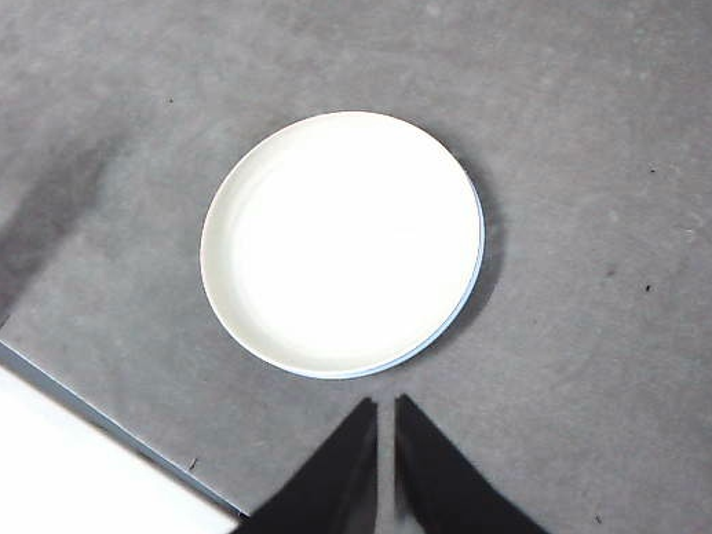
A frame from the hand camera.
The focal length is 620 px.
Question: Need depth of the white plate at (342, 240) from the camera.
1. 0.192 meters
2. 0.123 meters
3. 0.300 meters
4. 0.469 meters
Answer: 4. 0.469 meters

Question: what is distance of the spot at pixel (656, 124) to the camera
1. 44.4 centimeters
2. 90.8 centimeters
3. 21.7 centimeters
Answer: 1. 44.4 centimeters

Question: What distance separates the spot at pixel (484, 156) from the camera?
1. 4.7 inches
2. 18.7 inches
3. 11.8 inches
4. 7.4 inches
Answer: 2. 18.7 inches

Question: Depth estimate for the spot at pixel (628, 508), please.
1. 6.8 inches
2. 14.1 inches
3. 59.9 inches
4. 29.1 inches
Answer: 2. 14.1 inches

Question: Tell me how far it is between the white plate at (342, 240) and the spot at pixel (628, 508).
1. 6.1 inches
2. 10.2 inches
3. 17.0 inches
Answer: 2. 10.2 inches

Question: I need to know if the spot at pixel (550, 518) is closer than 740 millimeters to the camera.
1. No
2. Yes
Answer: 2. Yes

